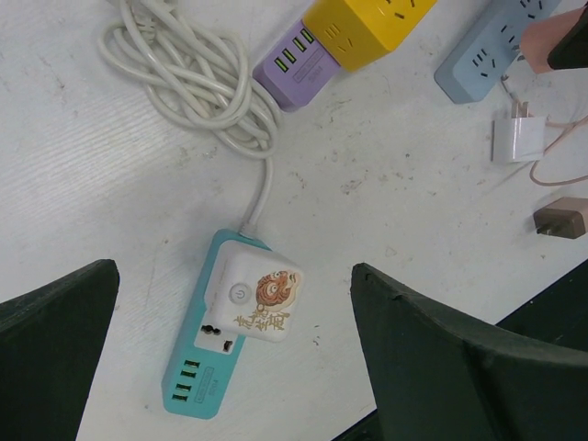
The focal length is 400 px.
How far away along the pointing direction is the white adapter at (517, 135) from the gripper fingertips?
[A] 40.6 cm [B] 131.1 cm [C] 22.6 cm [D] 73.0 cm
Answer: C
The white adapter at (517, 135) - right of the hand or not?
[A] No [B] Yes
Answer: B
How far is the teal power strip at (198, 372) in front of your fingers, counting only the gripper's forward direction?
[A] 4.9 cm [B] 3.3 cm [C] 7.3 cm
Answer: B
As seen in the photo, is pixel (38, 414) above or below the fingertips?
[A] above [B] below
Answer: B
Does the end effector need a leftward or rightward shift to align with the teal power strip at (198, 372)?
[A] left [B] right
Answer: A
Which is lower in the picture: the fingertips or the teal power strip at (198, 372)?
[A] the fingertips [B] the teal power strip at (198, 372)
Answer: B
